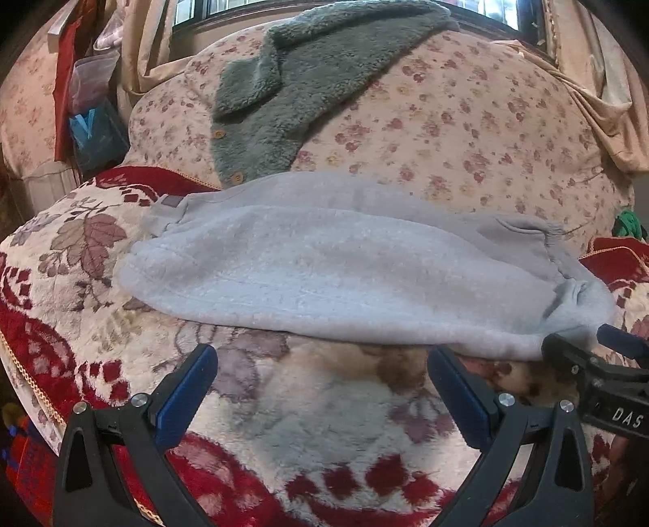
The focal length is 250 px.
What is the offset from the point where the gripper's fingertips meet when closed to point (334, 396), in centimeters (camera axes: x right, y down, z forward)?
(1.0, 6.5, 5.2)

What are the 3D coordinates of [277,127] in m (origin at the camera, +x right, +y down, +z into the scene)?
(-0.081, -0.260, 0.388)

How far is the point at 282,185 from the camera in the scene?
1.204 ft

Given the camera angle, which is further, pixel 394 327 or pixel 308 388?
pixel 394 327

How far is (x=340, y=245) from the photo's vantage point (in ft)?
0.977

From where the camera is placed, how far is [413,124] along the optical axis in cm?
39.8

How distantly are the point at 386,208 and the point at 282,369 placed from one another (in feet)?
0.830

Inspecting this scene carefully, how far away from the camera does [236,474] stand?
0.412 ft

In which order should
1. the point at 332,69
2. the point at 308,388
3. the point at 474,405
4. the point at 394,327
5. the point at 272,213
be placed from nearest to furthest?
1. the point at 474,405
2. the point at 308,388
3. the point at 394,327
4. the point at 272,213
5. the point at 332,69

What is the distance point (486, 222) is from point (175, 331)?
1.646 feet

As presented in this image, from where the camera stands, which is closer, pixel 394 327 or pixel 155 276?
pixel 394 327

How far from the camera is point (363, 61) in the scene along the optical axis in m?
0.351

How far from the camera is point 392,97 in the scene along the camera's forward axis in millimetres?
393

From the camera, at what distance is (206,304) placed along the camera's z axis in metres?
0.254

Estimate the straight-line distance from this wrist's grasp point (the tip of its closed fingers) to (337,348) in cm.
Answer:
9.8

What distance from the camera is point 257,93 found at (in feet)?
1.248

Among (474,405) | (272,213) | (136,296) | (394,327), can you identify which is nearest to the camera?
(474,405)

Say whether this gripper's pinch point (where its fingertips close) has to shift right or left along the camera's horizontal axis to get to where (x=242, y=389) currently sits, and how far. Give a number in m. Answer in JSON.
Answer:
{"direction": "left", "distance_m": 0.064}

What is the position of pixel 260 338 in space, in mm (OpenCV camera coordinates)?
(-59, 62, 225)

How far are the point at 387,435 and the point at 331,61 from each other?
58.4 centimetres

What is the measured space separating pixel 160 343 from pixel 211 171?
1.262ft

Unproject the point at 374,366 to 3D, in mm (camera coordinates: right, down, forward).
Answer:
(46, 82, 206)

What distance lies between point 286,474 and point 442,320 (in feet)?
0.673

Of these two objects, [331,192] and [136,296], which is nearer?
[136,296]

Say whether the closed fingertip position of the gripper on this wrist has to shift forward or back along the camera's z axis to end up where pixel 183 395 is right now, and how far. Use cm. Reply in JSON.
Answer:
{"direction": "back", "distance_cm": 5.7}

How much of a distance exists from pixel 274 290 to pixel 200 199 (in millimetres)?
290

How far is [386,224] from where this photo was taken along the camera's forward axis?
0.297 metres
